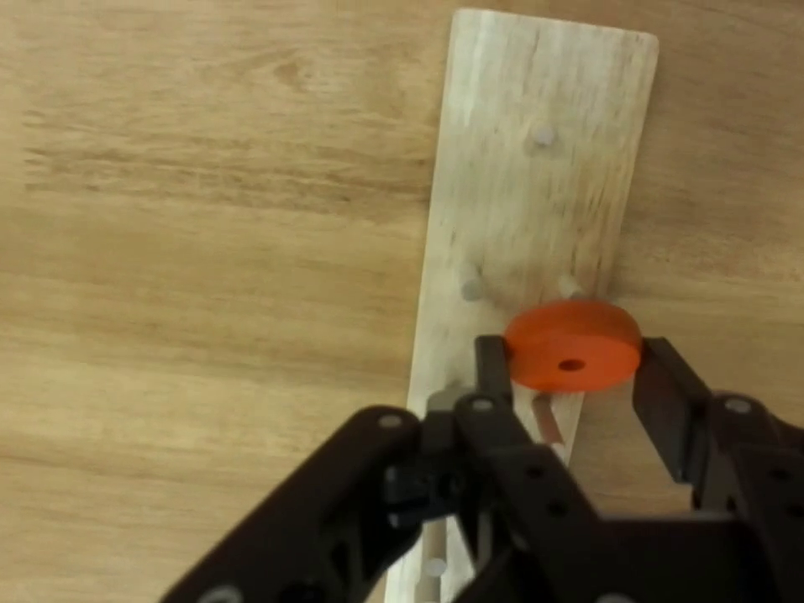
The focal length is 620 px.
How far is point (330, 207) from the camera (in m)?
0.178
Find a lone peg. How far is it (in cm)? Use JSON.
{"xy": [541, 135], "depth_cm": 17.5}
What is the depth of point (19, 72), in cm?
16.3
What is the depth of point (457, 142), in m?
0.174
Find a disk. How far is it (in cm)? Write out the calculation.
Location: (572, 332)
Endpoints: (507, 345), (640, 345)
Size in the image = 640 − 507 = 133 px
Real size ≈ 3.4 cm
Distance = focal length × real size ÷ size in the image = 620 × 3.4 ÷ 133 = 15.8 cm
